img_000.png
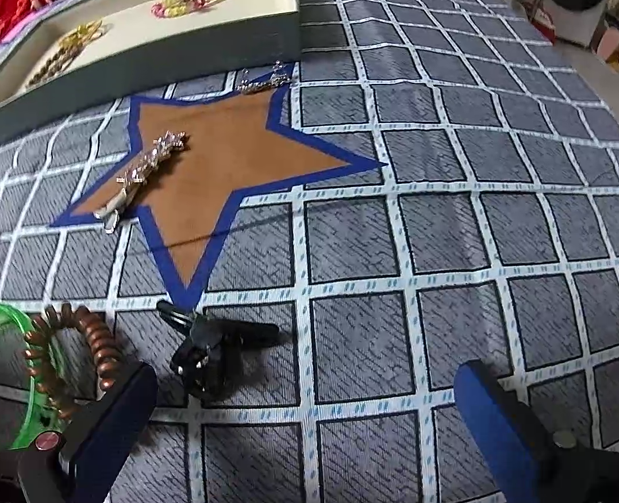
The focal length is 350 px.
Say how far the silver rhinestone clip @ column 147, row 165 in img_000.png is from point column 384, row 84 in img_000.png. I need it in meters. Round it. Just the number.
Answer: 0.14
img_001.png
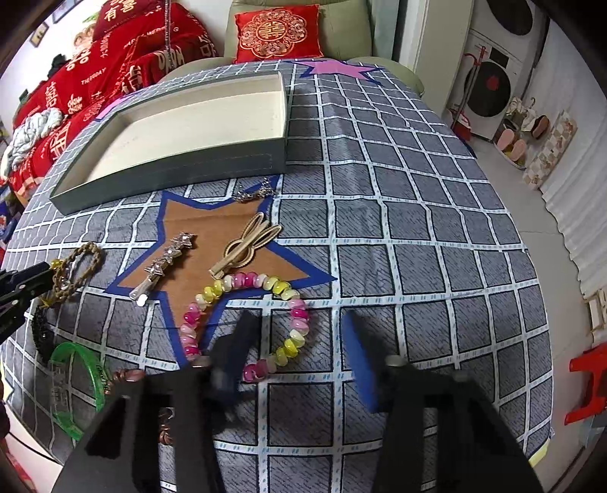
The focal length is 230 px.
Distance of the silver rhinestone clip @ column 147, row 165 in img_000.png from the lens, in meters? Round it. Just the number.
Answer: 0.15
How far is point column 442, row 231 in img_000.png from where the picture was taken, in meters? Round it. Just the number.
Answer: 0.14
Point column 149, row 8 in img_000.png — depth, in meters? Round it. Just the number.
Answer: 0.27
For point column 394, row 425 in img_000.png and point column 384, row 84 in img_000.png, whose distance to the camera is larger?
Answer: point column 384, row 84 in img_000.png
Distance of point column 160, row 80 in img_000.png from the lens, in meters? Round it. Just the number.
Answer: 0.19
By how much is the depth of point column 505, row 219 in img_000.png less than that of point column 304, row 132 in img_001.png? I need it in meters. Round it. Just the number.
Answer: 0.08
